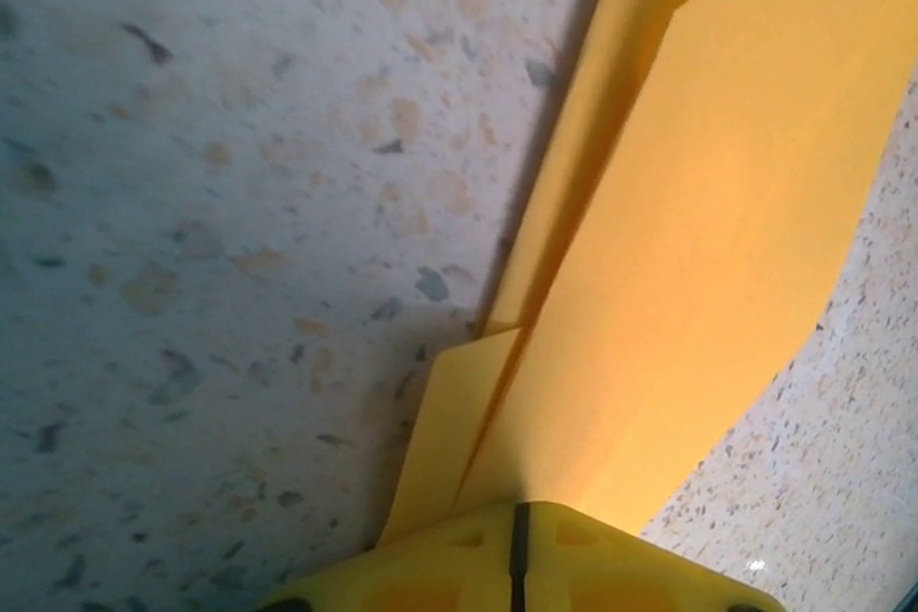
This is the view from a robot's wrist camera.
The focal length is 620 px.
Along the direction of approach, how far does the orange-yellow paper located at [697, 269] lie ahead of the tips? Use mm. ~24 mm
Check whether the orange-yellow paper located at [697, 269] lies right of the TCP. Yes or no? yes
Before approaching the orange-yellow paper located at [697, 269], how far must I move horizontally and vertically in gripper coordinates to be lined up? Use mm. 28 mm to the right; 33 mm up
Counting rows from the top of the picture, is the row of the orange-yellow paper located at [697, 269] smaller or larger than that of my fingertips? smaller
